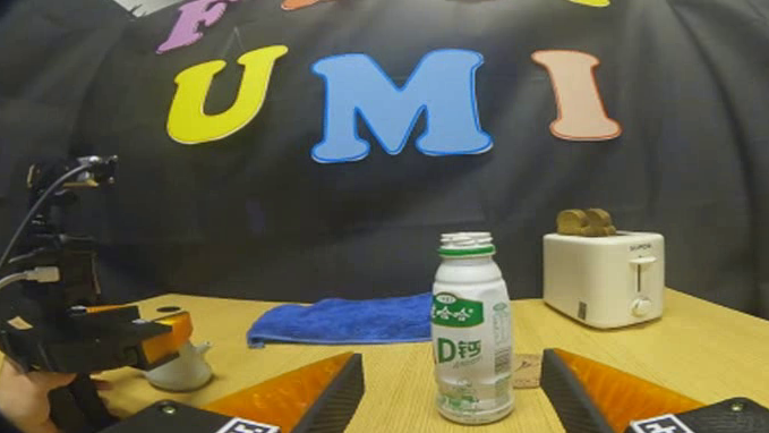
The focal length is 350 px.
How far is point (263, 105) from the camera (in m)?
0.621
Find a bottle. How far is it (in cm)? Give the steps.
Pixel: (471, 329)
Endpoints: (430, 330), (512, 326)
Size in pixels = √((512 - 430)² + (330 - 326)²) = 82 px
Real size ≈ 5.9 cm
Depth = focal length · real size / size in pixels = 350 · 5.9 / 82 = 25.2 cm
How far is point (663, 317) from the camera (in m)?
0.440
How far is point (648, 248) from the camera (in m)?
0.423
